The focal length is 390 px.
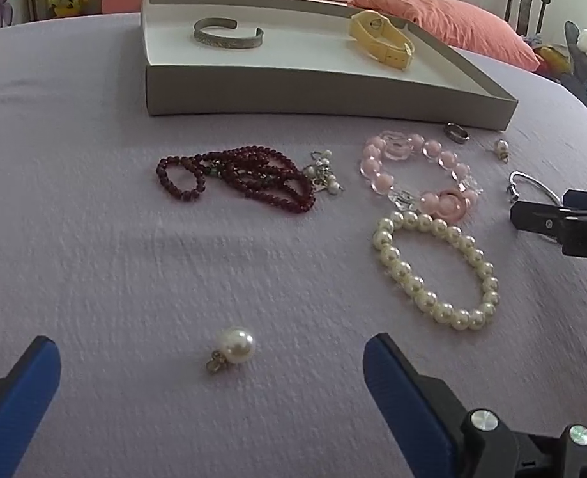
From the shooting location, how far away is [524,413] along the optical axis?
0.147m

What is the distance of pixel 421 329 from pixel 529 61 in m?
1.722

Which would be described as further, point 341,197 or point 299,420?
point 341,197

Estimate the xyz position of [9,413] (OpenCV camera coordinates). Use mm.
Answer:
(-61, 40, 64)

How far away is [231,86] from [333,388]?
0.595 ft

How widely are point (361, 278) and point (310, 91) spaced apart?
136 millimetres

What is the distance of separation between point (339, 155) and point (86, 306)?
6.66 inches

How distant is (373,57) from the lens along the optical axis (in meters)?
0.382

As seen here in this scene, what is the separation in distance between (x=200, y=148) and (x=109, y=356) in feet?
0.425

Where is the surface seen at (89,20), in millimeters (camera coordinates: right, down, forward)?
(-211, -243, 339)

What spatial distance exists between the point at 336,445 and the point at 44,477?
0.099 meters

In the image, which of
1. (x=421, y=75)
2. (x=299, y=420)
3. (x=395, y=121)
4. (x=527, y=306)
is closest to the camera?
(x=299, y=420)

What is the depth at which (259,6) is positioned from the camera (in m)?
0.378

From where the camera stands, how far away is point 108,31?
1.048 ft

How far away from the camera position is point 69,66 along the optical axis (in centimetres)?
25.8

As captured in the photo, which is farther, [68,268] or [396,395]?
[68,268]

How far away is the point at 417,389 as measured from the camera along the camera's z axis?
0.287ft

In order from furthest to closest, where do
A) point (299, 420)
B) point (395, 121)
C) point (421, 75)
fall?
point (421, 75) → point (395, 121) → point (299, 420)

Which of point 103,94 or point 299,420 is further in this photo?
point 103,94

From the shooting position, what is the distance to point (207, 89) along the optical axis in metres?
0.225

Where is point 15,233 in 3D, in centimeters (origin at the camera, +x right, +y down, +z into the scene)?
(-12.6, -0.2, 14.6)

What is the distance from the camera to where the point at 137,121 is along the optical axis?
22.1 cm

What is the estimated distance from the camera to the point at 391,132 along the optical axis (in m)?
0.259
